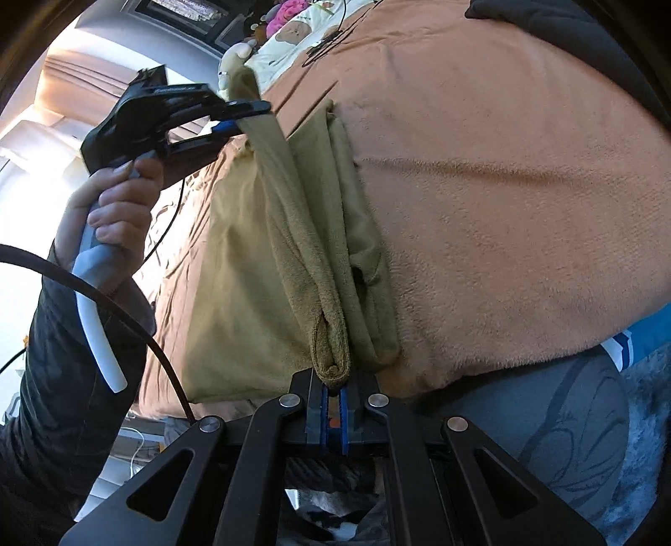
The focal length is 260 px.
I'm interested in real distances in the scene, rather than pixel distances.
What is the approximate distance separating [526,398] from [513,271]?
0.069m

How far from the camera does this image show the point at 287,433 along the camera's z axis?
7.5 cm

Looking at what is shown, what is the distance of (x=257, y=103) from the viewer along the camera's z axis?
0.602 ft

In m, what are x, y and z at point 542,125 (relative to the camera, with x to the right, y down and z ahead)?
(0.159, -0.125, 0.134)

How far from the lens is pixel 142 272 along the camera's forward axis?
38.94 inches

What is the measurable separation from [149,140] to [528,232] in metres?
0.265

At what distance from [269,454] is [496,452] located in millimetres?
62

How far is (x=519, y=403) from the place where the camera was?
10.2cm

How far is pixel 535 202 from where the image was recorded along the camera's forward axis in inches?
5.06

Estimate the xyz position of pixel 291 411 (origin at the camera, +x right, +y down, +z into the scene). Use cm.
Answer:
(-1.5, 4.0, 8.2)

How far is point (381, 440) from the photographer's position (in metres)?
0.072

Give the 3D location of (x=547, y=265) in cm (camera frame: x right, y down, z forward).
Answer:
(11.5, -1.2, 11.5)

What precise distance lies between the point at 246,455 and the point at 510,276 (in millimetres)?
148

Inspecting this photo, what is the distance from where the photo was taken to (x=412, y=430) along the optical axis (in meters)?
0.069

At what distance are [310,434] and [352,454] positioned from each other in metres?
0.015

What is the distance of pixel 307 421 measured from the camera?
0.265 ft

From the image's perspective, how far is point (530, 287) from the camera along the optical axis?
11.9 cm
